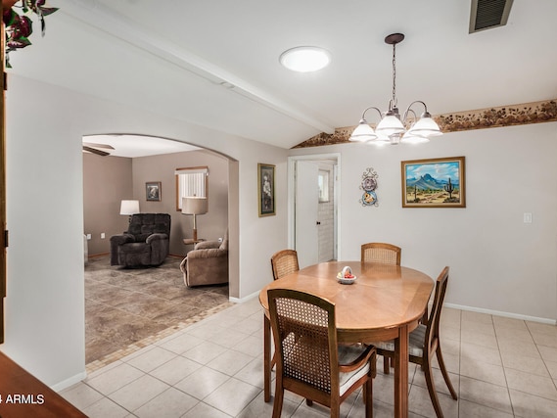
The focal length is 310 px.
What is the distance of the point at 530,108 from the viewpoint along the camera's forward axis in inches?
129

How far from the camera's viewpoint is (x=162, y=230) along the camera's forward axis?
6.72 m

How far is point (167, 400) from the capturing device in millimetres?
2169

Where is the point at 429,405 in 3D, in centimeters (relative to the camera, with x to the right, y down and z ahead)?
(100, 130, 204)

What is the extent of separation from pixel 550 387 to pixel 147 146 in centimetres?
662

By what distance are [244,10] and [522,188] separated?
340 cm

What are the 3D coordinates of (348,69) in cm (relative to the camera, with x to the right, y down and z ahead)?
(56, -111, 248)

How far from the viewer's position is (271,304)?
1679 millimetres

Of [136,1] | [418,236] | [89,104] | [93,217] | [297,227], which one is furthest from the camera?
[93,217]

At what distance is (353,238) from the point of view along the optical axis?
4423 mm

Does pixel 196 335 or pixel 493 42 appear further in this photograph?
pixel 196 335

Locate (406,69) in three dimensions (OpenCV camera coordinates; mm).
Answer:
(1020, -1110, 2451)

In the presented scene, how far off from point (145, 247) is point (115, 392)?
4.03m

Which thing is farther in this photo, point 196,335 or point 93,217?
point 93,217

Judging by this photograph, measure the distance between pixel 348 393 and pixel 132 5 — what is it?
92.7 inches

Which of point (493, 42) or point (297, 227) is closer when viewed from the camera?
point (493, 42)

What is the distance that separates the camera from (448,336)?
305 cm

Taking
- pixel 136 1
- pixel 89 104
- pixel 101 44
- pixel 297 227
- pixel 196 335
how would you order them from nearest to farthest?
1. pixel 136 1
2. pixel 101 44
3. pixel 89 104
4. pixel 196 335
5. pixel 297 227

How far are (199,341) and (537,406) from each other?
2.67 metres

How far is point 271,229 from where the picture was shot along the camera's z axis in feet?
15.3

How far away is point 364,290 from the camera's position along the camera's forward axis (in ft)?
7.19

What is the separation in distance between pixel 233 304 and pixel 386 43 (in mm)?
3331

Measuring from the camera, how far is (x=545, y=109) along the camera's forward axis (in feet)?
10.5
